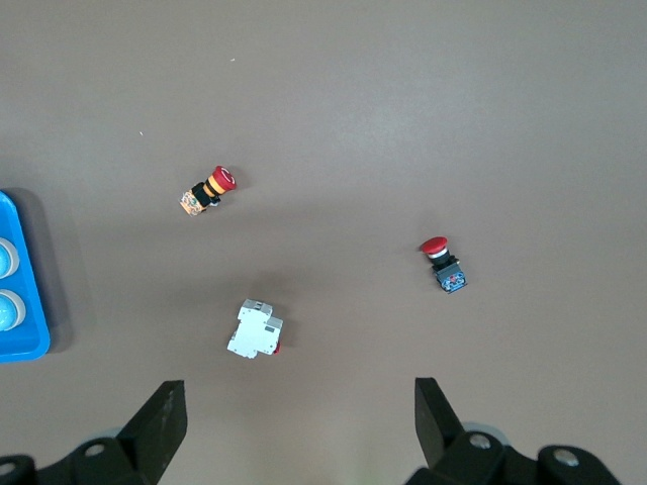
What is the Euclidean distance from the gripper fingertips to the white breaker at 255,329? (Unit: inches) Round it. 17
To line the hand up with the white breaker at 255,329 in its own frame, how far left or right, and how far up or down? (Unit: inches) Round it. 4 to the left; 4 down
